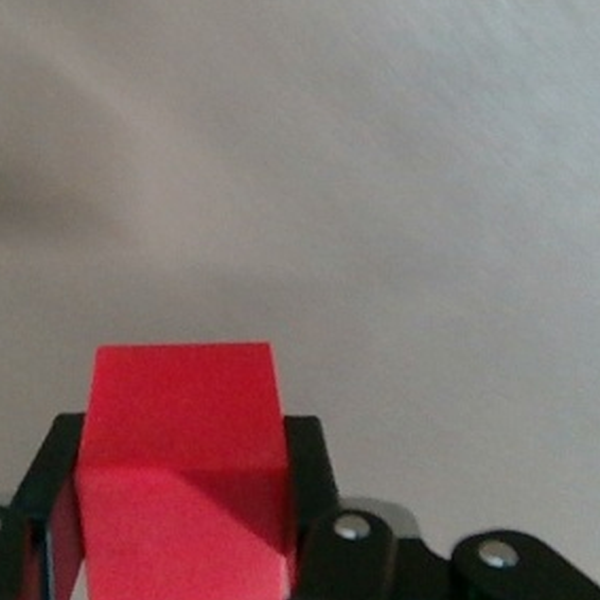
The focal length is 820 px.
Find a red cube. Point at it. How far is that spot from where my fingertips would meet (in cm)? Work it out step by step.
Where the fingertips would meet: pixel (188, 497), depth: about 16.4 cm
Red cube: pixel (187, 473), depth: about 13.7 cm
Ahead = object depth - fingertip depth = 13.7 - 16.4 = -2.7 cm
Right of the fingertips: about 0.2 cm
Down from the fingertips: about -1.4 cm
Straight-line distance = sqrt(ahead^2 + right^2 + down^2) = sqrt((-2.7)^2 + 0.2^2 + (-1.4)^2) = 3.0 cm
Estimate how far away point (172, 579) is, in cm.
14.4
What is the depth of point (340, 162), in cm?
21.7
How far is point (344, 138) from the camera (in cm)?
21.4
